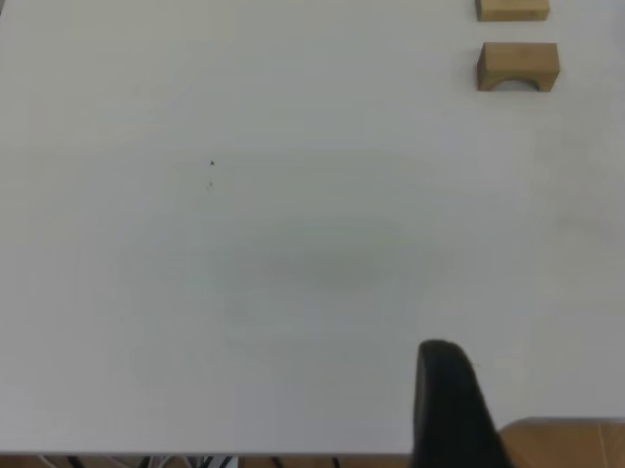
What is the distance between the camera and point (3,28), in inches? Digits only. 25.9
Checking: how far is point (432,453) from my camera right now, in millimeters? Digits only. 87
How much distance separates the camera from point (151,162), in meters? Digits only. 0.579
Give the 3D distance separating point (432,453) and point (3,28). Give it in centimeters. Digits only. 69.3
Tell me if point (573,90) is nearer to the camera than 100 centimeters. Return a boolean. True
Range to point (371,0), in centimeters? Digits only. 64.9
